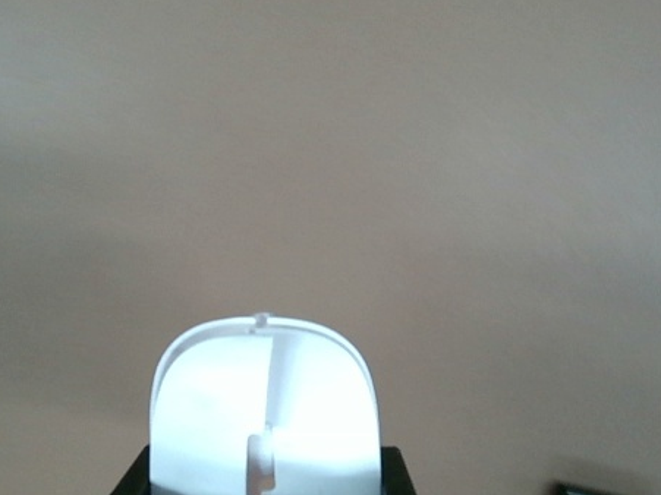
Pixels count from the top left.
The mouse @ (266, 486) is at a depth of 0.127 m.
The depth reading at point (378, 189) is 0.355 m.
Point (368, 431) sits 0.132 m from the camera.
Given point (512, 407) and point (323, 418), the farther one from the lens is point (512, 407).
